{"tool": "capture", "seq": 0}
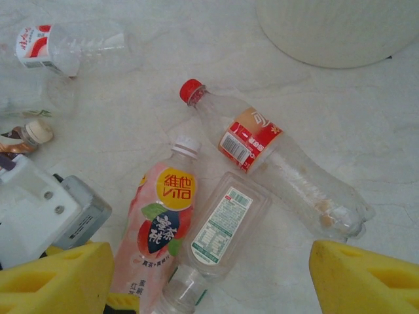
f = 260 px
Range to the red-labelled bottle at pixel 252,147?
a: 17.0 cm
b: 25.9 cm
b
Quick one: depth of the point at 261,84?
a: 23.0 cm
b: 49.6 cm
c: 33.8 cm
c
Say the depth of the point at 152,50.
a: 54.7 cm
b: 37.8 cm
b
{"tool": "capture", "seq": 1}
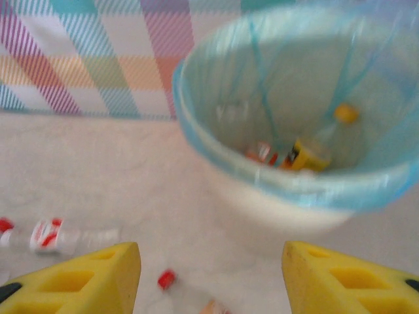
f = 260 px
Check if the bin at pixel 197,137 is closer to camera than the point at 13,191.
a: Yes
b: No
a
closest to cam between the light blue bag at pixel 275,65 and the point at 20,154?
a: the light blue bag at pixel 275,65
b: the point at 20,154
a
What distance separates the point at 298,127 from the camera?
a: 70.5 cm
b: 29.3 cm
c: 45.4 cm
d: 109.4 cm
c
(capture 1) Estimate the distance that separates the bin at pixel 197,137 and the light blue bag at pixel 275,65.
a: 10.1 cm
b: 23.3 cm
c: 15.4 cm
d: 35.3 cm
b
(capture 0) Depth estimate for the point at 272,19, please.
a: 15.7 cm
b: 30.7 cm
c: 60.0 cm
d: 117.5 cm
b
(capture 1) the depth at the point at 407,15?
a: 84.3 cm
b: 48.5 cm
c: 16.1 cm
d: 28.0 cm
d
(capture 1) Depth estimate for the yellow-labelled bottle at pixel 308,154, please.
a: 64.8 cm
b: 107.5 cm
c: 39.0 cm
c
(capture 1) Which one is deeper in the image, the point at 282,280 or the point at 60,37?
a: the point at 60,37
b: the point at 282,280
a
